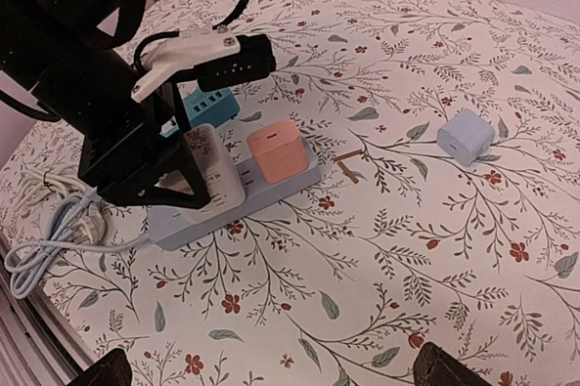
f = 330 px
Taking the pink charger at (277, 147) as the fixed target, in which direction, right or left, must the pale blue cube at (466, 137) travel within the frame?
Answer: Left.
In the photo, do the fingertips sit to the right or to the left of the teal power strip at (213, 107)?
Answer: Right.
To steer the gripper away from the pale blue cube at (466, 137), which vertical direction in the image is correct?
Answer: Down.
